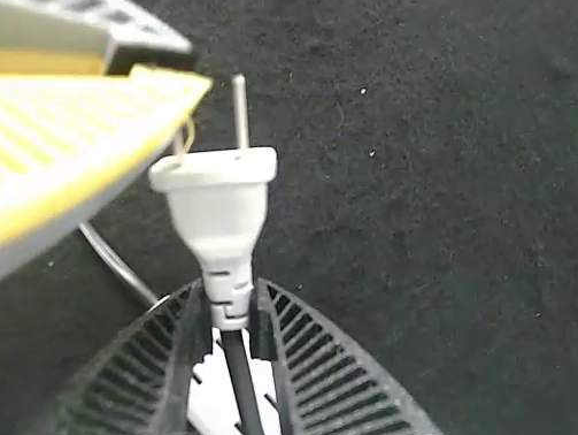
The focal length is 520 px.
How far away from the viewer does the spot at (302, 280) sit?
A. 11 centimetres
B. 34 centimetres
C. 19 centimetres

C. 19 centimetres

Say the depth of the spot at (92, 115).
A. 19 centimetres
B. 4 centimetres
C. 7 centimetres
D. 12 centimetres

C. 7 centimetres

Looking at this photo, what's the depth of the spot at (323, 291)?
A. 19 centimetres
B. 40 centimetres

A. 19 centimetres

